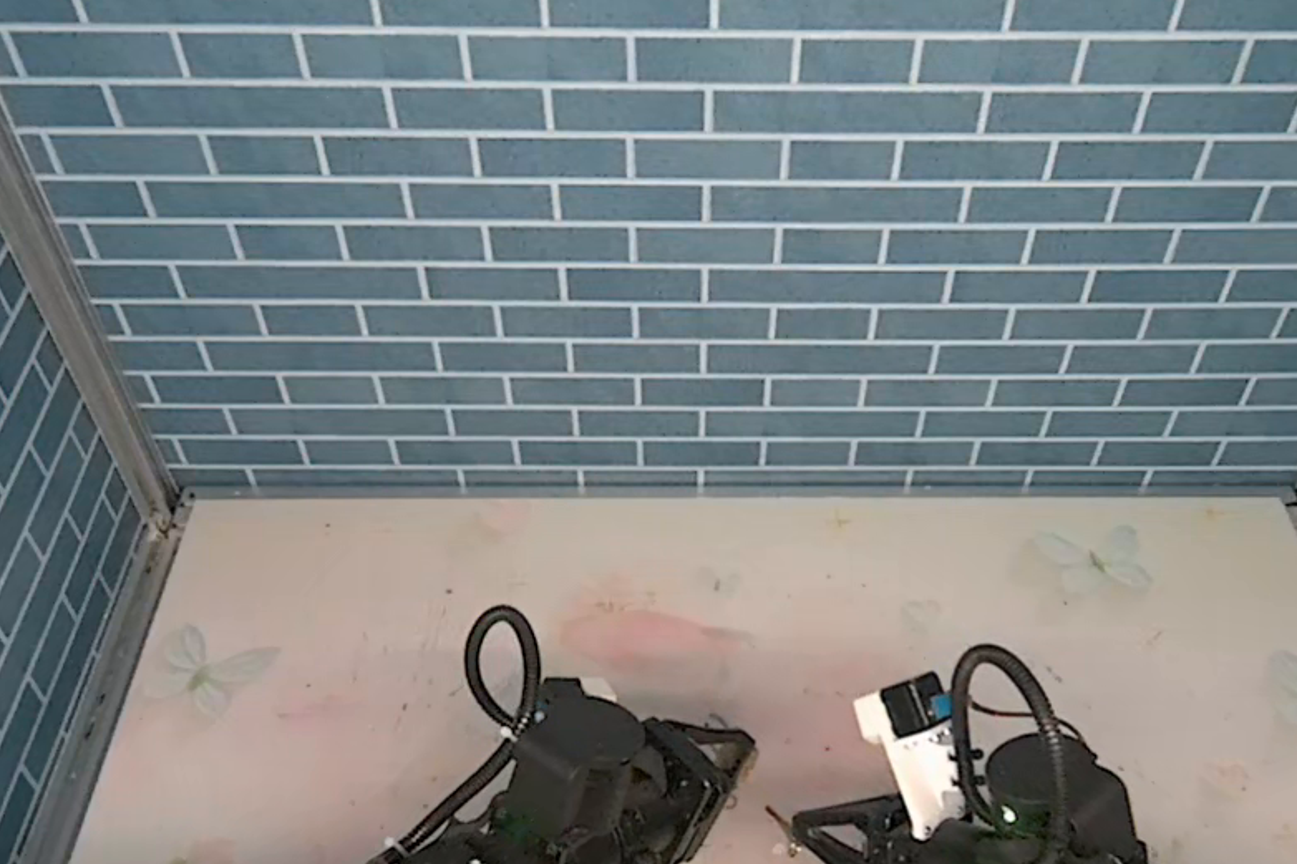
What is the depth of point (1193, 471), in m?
1.269
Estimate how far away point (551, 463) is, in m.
1.247
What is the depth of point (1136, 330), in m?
1.128
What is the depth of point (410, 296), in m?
1.089
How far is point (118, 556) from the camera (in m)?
1.216
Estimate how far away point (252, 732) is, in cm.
106.9
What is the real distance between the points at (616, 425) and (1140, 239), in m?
0.506
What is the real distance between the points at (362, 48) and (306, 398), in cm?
36.6
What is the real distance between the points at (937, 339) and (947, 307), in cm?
3.6
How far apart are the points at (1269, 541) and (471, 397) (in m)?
0.804
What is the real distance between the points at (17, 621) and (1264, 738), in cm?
107.0
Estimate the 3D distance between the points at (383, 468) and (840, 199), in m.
0.538
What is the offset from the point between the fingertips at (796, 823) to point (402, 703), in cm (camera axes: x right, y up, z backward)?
-32.5, 5.6, -27.4
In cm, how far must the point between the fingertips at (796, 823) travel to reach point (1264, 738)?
50.5
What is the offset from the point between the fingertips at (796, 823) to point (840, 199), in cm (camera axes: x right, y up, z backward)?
5.4, 48.0, -21.5
